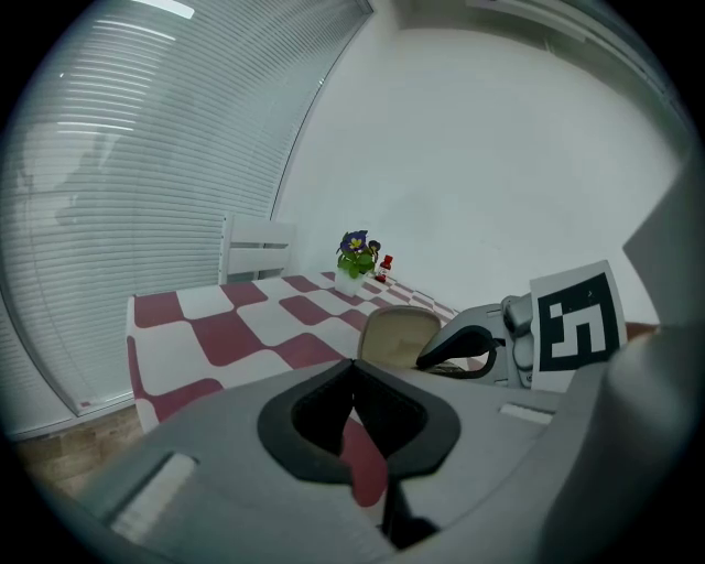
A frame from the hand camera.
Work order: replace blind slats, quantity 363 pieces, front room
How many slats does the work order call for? 363 pieces
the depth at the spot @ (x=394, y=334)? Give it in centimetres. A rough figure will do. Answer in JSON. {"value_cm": 19}
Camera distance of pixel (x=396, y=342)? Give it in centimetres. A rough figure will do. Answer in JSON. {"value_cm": 19}
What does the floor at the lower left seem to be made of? It looks like wood or a wood-look covering.
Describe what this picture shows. A gripper's wide-angle view shows a table with a checked cloth, a small potted flower, a little red bottle, a tan container and another gripper, with a white chair, window blinds and a plain wall behind.
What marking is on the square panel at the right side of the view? It has a blocky black and white marker pattern, like a printed tracking tag.
